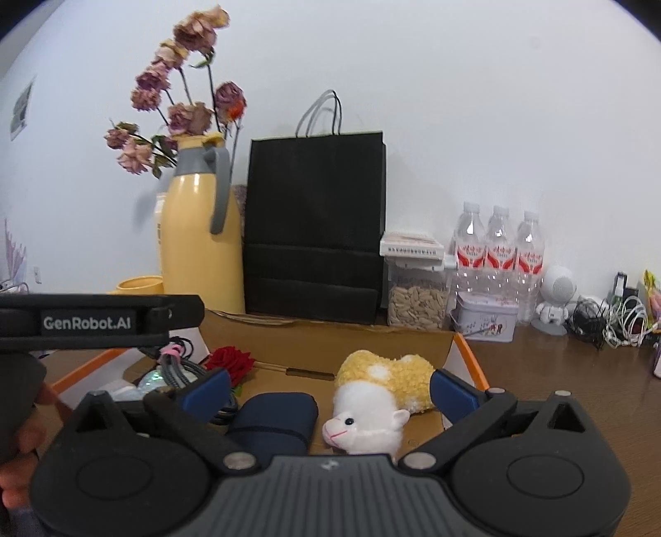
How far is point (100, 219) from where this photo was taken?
2.566 ft

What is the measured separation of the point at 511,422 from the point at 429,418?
21.6 centimetres

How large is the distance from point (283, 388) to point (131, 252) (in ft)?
2.43

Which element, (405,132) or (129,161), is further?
(405,132)

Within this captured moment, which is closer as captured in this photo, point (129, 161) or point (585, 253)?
point (129, 161)

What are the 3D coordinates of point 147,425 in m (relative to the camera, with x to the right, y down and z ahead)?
(-0.057, 0.039, 0.077)

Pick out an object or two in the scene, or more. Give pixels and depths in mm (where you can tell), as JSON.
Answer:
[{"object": "open cardboard box", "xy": [372, 343]}, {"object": "dark blue pouch", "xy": [273, 421], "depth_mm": 222}, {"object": "plush alpaca", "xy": [372, 405], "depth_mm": 228}]

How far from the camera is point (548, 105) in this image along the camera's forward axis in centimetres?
42.4

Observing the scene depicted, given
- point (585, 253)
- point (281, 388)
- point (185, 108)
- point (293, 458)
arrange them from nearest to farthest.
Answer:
point (293, 458), point (281, 388), point (185, 108), point (585, 253)

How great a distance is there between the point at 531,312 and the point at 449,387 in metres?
0.54

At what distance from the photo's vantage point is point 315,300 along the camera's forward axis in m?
0.54

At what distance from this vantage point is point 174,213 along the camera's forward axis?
40.7 cm

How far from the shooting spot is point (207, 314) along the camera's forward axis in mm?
362

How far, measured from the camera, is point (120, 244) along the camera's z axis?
2.558ft

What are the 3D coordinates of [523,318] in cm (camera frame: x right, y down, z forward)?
(38.0, 3.9, 52.1)

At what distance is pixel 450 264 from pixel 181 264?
40.9cm

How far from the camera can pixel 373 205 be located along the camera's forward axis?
47.3 cm

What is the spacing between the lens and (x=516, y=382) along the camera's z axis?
33.5cm
